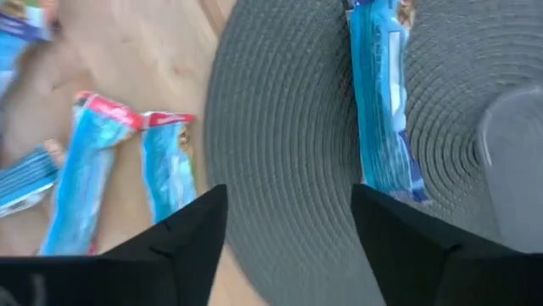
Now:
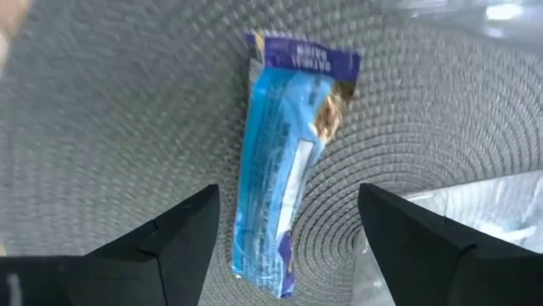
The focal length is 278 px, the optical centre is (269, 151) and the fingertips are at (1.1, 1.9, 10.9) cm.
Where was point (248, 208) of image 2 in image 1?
[365, 104]
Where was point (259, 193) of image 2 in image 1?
[370, 86]
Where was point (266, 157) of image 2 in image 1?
[370, 53]
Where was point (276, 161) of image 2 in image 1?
[376, 54]
